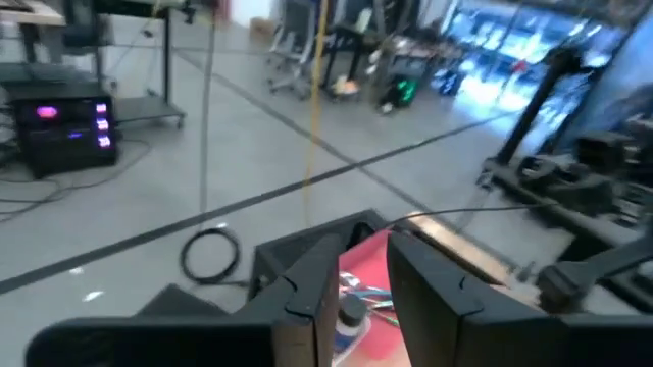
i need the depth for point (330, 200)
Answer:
About 2.53 meters from the camera.
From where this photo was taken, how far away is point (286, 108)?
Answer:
3.96 meters from the camera.
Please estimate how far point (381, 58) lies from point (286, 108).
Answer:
Estimated: 1.76 meters.
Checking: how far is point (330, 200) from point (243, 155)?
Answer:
I'd say 0.85 meters.
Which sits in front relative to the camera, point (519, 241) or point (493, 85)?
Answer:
That's point (519, 241).
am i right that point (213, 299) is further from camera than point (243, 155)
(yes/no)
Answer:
No.
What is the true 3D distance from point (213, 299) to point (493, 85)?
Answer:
About 5.44 meters, straight-line.
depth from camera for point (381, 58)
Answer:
It's 4.77 meters away.
